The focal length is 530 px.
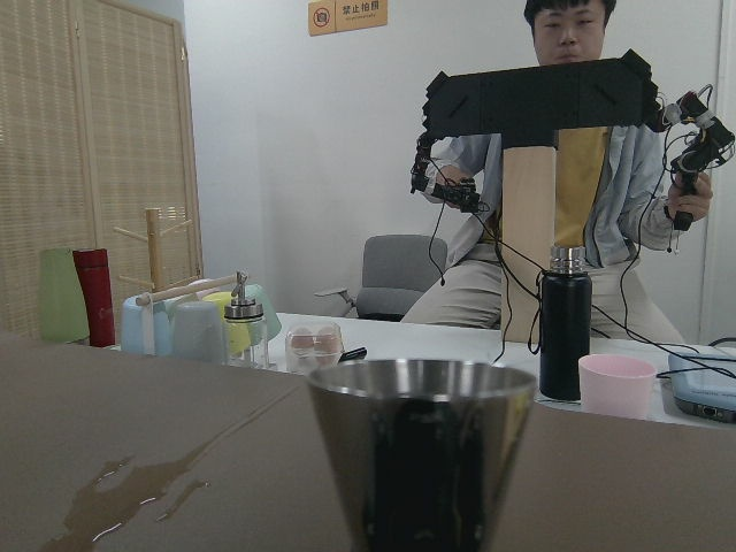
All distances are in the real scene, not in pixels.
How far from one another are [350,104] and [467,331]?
1.684 m

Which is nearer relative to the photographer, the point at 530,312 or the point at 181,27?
the point at 530,312

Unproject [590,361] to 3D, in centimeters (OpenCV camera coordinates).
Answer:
(24.5, 9.1, 59.0)

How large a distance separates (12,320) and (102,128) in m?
0.646

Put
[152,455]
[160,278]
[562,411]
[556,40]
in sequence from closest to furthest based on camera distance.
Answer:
[152,455] < [562,411] < [160,278] < [556,40]

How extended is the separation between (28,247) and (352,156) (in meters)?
1.521

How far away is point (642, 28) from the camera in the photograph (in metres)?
2.088

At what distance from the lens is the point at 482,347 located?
3.516ft

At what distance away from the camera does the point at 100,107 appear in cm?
164.3

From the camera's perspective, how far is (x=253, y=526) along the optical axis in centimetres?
33.4

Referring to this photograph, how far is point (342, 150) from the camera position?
2604 millimetres

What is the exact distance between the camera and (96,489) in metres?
0.381

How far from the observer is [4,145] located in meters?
1.345

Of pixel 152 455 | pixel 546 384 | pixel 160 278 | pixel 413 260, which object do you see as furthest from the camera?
pixel 413 260

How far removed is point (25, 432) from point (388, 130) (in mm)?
2239

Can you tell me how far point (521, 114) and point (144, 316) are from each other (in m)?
0.779

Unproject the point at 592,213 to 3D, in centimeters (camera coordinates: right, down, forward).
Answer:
(60.6, -17.8, 144.5)

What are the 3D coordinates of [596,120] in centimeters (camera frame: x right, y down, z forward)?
(42.6, -29.8, 100.0)

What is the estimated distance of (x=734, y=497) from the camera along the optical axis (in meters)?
0.352

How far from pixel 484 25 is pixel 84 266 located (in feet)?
6.630

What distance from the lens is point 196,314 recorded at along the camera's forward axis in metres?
0.736

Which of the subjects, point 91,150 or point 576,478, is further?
point 91,150

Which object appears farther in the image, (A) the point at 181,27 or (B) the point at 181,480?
(A) the point at 181,27
